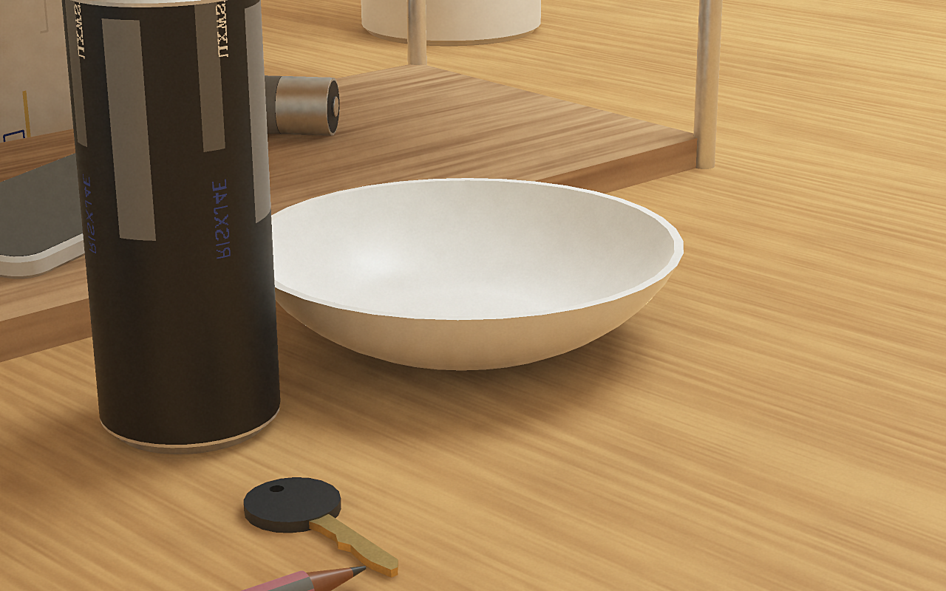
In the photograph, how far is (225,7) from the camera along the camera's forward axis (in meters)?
0.438

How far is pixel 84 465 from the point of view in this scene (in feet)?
1.547

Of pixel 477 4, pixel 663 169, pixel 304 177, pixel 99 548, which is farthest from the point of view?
pixel 477 4

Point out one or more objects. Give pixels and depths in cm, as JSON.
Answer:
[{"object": "key", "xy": [310, 513], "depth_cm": 43.7}]

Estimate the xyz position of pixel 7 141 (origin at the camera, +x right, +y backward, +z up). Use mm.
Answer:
(-207, -746, 69)

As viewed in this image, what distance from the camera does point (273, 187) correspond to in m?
0.677

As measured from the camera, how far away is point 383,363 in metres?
0.541

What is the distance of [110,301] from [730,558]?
0.182 metres

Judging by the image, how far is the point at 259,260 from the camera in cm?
47.0

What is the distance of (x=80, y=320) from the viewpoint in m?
0.558

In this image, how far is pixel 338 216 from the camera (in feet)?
1.974

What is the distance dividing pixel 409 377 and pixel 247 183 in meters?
0.100

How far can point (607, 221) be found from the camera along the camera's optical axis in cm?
59.6

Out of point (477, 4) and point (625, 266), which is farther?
point (477, 4)

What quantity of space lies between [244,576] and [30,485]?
0.082 metres

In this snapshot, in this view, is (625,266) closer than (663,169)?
Yes

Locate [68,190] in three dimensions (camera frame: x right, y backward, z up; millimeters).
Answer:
(-156, -645, 40)

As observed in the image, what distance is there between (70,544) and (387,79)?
0.464m
